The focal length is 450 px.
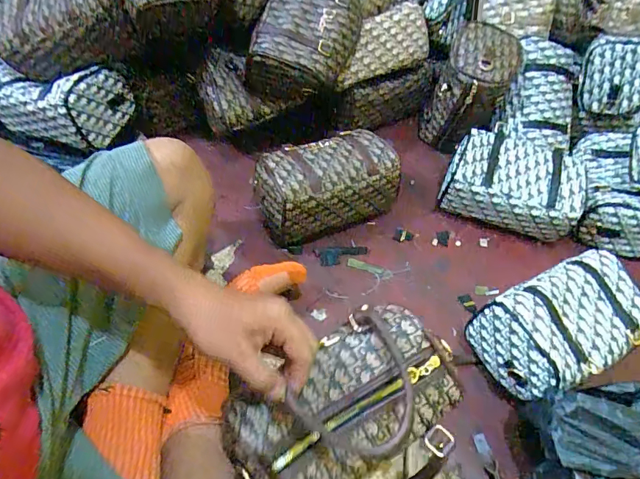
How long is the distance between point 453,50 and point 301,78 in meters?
0.369

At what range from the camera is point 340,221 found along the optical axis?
76.9 cm

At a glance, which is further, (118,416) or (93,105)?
(93,105)

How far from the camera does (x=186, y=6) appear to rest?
2.230 feet

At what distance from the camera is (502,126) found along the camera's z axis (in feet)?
2.795

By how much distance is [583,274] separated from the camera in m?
0.631

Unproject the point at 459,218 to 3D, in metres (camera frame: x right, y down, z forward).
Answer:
(0.268, -0.041, 0.854)

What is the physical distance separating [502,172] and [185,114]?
1.955 ft

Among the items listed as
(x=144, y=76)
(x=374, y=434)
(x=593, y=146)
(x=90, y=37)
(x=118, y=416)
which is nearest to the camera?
(x=374, y=434)

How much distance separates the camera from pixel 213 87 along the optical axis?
2.635 feet

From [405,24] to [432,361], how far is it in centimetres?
72.9

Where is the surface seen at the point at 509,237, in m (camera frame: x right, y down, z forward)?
(0.356, -0.004, 0.834)

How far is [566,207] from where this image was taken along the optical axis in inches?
29.35

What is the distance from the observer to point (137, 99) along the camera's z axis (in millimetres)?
827

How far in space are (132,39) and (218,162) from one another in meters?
0.247

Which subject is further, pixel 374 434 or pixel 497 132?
pixel 497 132

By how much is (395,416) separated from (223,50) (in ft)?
2.138

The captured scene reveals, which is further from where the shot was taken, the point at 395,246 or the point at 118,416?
the point at 395,246

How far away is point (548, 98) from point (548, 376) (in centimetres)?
57.4

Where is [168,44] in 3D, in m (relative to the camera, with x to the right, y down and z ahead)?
(-0.252, -0.325, 0.745)

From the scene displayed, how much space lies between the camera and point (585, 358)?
0.570m

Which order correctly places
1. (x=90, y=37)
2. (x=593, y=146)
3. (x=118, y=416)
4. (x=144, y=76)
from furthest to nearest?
1. (x=593, y=146)
2. (x=144, y=76)
3. (x=90, y=37)
4. (x=118, y=416)

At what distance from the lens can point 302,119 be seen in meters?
0.869
